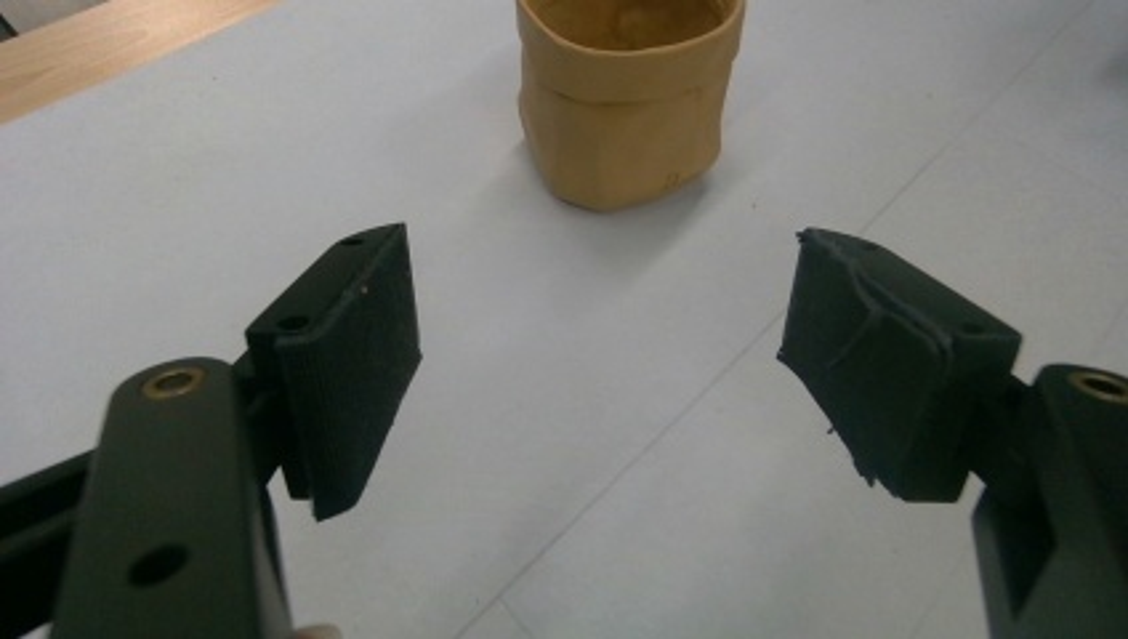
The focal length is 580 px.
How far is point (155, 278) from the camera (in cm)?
22.2
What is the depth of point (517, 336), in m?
0.215
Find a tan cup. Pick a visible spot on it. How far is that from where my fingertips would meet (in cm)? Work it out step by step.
Where the fingertips would meet: pixel (589, 294), depth ≈ 10.8 cm
Tan cup: pixel (626, 91), depth ≈ 18.8 cm
Ahead = object depth - fingertip depth = 18.8 - 10.8 = 8.0 cm
Right of the fingertips ≈ 1.6 cm
Down from the fingertips ≈ -7.0 cm
Distance = sqrt(ahead^2 + right^2 + down^2) = sqrt(8.0^2 + 1.6^2 + (-7.0)^2) = 10.7 cm
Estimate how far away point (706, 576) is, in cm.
17.6
